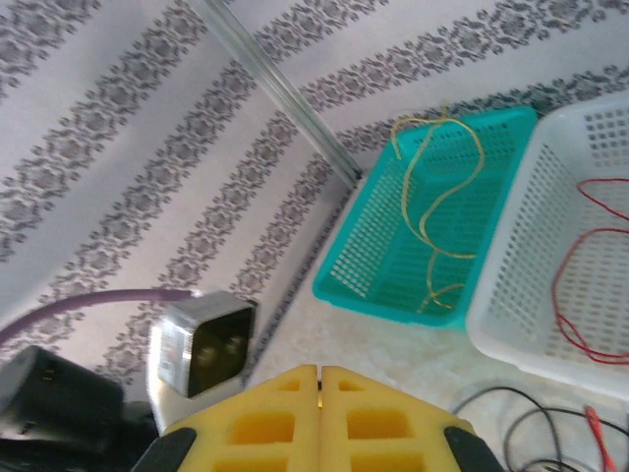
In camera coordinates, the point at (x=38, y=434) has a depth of 0.194 m.
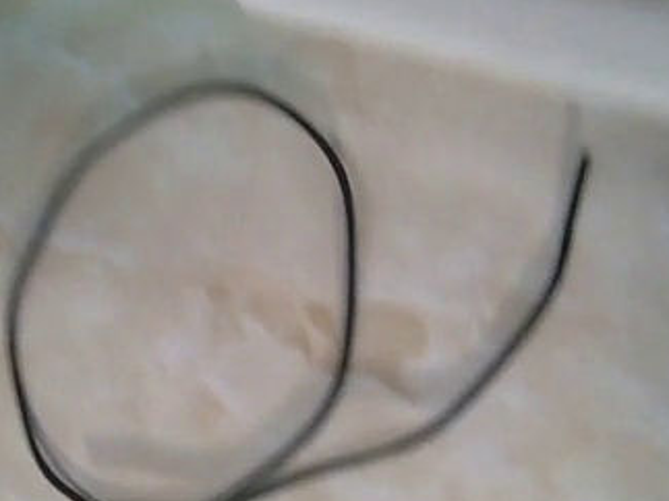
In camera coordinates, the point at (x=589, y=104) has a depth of 0.250 m.
